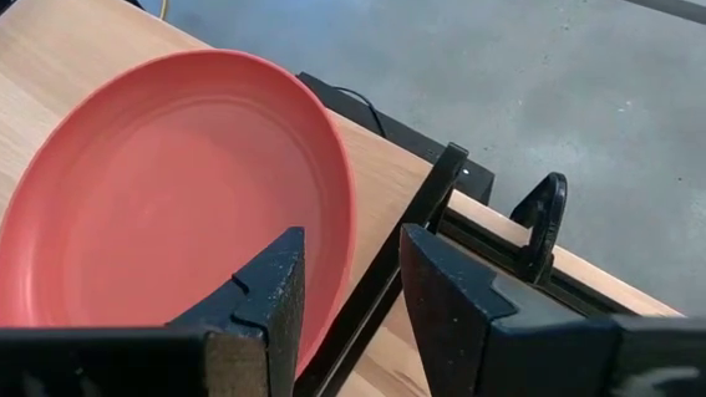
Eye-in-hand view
- distance from fingertips to the terracotta orange plate at x=169, y=198?
- 5.7 inches.
